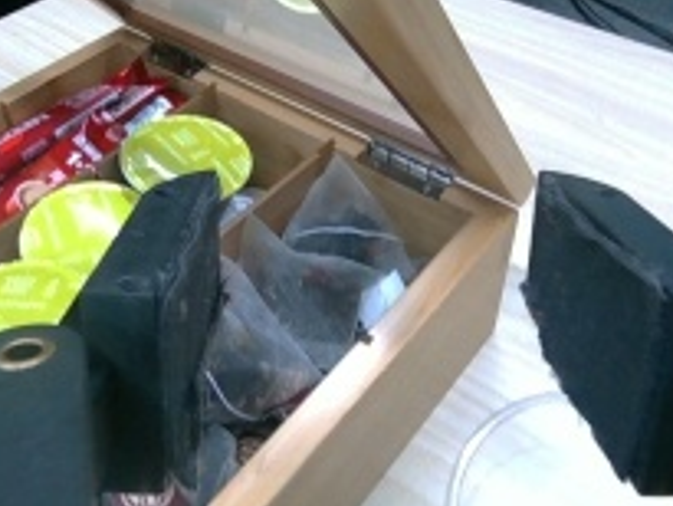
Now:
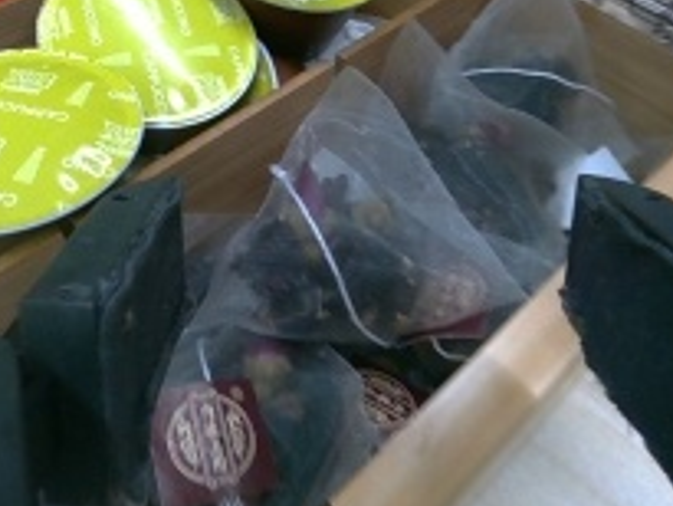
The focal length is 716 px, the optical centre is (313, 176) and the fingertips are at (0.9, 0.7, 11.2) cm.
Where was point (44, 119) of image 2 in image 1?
[31, 309]
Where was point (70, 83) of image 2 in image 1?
[44, 281]
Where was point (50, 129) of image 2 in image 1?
[35, 316]
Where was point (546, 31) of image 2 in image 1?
[348, 200]
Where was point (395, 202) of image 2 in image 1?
[253, 329]
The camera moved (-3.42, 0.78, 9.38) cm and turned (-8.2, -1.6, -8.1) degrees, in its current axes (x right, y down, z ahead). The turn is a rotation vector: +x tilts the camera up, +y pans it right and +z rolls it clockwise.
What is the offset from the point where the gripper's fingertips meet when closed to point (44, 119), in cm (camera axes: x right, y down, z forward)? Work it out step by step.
In image 1: (31, 309)
Lens distortion: small
With the camera's turn undone = (31, 309) rotated by (8.2, 1.6, 8.1) degrees = (49, 166)
Shift in y = 166 - 119 = 47 px
Pixels from centre = 166 - 176 = -10 px
Depth = (focal length * move down - pixels from centre * move ahead) / shift = (716 * 0.78 - (-10) * 9.38) / 47 = (558.48 - (-93.8)) / 47 = 652.28 / 47 = 13.9 cm
Right of the camera = (x - centre x) * depth / focal length = (44 - 313) * 13.9 / 716 = -5.2 cm
Down from the camera = (y - centre y) * depth / focal length = (119 - 176) * 13.9 / 716 = -1.1 cm
From the fingertips = (right, down, depth) - fingertips = (-5.2, -1.1, 13.9) - (0.9, 0.7, 11.2) = (-6.1, -1.8, 2.7) cm
Between the fingers? no
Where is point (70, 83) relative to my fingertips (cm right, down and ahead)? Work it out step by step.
In image 1: (44, 281)
Lens distortion: small
With the camera's turn undone = (44, 281) rotated by (8.2, 1.6, 8.1) degrees = (64, 141)
Shift in y = 141 - 83 = 58 px
Pixels from centre = 141 - 176 = -35 px
Depth = (focal length * move down - pixels from centre * move ahead) / shift = (716 * 0.78 - (-35) * 9.38) / 58 = (558.48 - (-328.3)) / 58 = 886.78 / 58 = 15.3 cm
Right of the camera = (x - centre x) * depth / focal length = (70 - 313) * 15.3 / 716 = -5.2 cm
Down from the camera = (y - centre y) * depth / focal length = (83 - 176) * 15.3 / 716 = -2.0 cm
From the fingertips = (right, down, depth) - fingertips = (-5.2, -2.0, 15.3) - (0.9, 0.7, 11.2) = (-6.1, -2.7, 4.1) cm
Between the fingers? no
